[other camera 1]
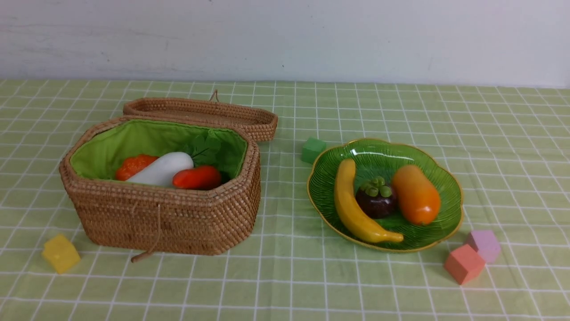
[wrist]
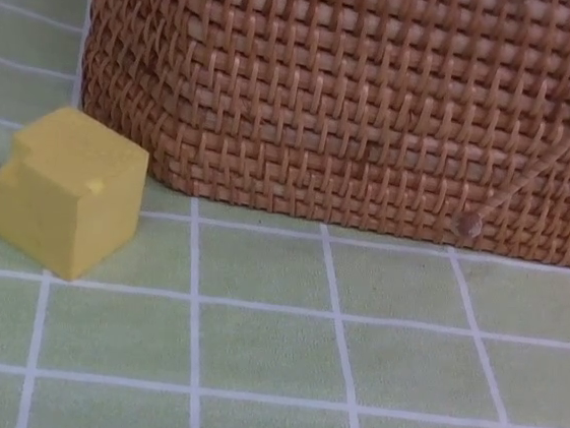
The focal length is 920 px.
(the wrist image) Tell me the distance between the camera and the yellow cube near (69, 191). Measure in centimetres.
28 centimeters
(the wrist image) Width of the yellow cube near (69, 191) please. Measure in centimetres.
5 centimeters
